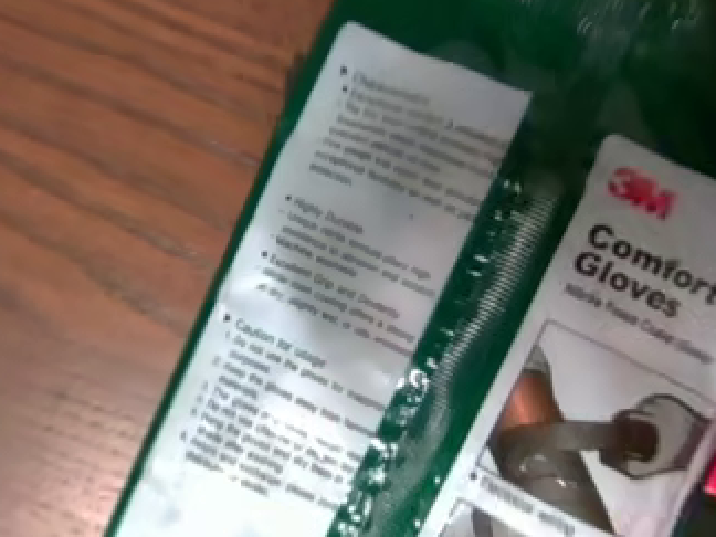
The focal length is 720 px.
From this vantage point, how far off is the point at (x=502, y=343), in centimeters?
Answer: Around 16.8 centimeters.
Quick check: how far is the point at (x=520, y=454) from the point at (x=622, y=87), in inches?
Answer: It's about 3.4 inches.
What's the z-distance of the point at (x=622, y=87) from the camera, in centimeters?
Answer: Depth: 16.9 centimeters.
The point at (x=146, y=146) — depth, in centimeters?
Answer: The depth is 18.9 centimeters.
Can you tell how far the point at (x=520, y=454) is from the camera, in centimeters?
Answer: It's 16.6 centimeters away.
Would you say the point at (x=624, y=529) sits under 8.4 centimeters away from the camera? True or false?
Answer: false
